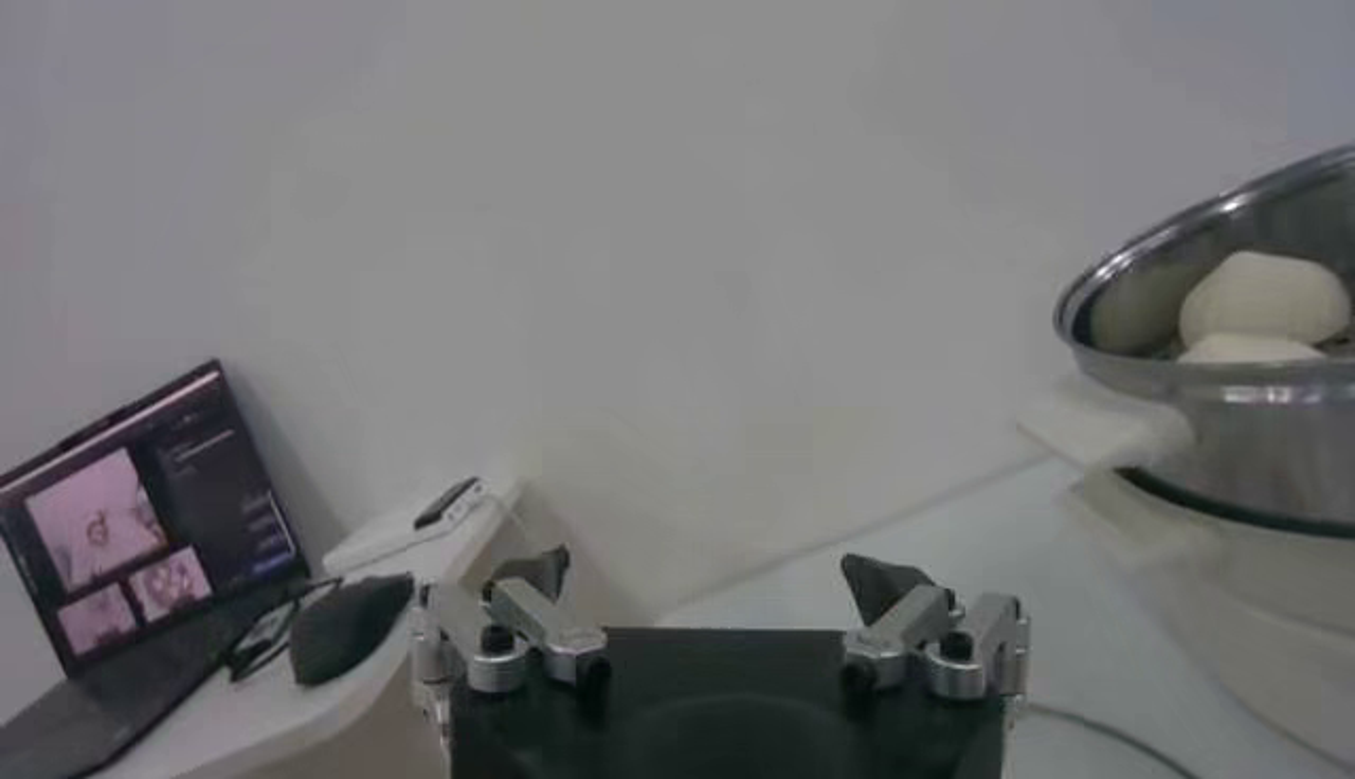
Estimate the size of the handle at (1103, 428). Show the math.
True size ≈ 6.9 cm
Endpoints: (1032, 404), (1172, 452)
Size in the image = √((1172 - 1032)² + (452 - 404)²) = 148 px
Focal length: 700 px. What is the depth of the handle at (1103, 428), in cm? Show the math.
Distance = focal length × true size / size in the image = 700 × 6.9 / 148 = 32.6 cm
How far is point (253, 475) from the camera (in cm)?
72.8
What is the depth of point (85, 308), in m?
0.731
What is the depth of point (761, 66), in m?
0.600
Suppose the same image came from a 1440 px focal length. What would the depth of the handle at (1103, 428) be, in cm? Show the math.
Distance = focal length × true size / size in the image = 1440 × 6.9 / 148 = 67.1 cm
